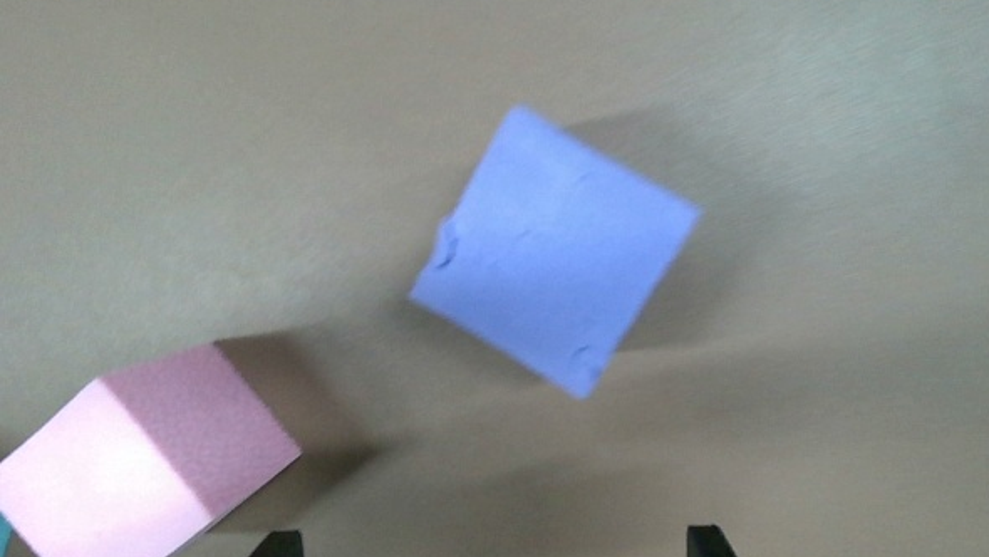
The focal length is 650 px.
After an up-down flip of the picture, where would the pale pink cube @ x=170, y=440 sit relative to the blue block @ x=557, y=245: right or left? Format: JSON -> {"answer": "left"}
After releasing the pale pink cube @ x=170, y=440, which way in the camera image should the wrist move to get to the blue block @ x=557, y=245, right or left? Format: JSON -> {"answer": "right"}
